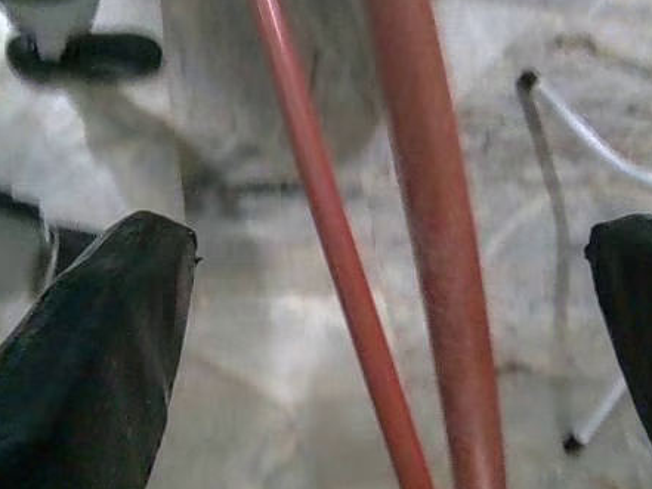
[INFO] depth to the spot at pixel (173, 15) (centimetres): 82.8
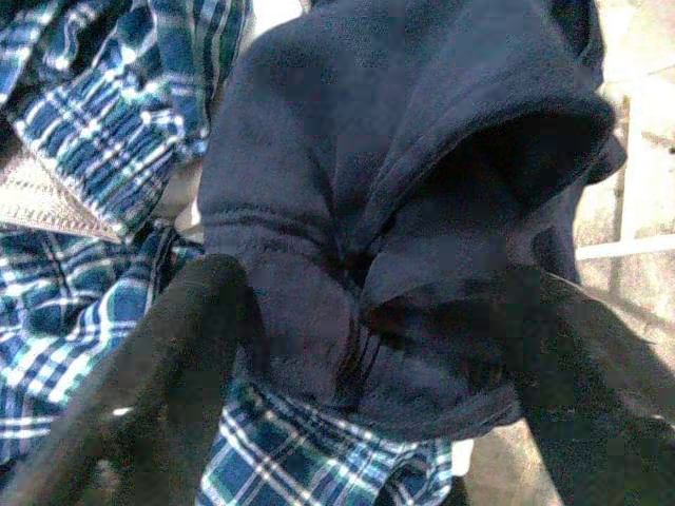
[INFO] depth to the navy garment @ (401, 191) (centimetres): 11.7
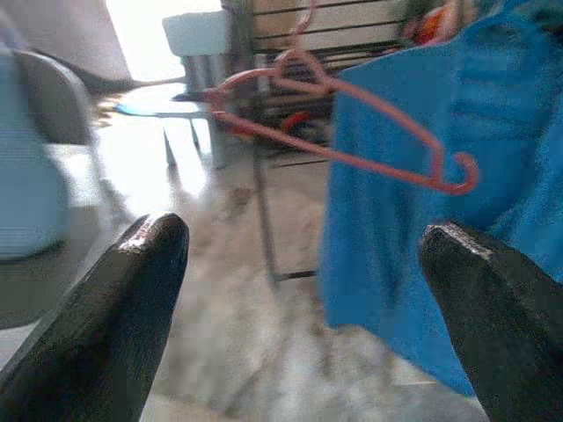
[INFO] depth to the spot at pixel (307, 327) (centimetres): 98.1
